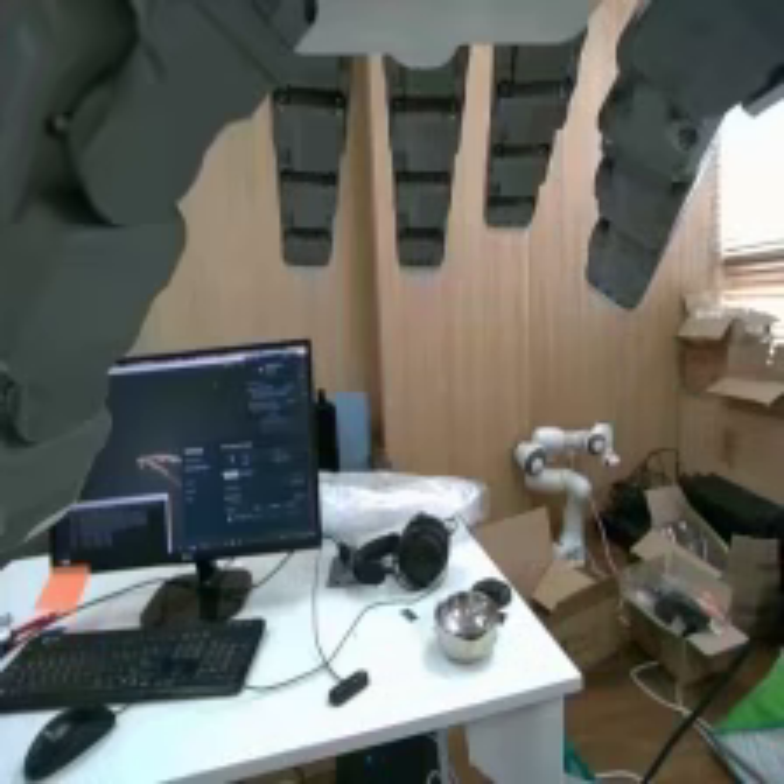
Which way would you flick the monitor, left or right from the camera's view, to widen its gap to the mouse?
right
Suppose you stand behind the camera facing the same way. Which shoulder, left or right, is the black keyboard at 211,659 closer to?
left
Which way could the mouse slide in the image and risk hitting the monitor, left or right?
right
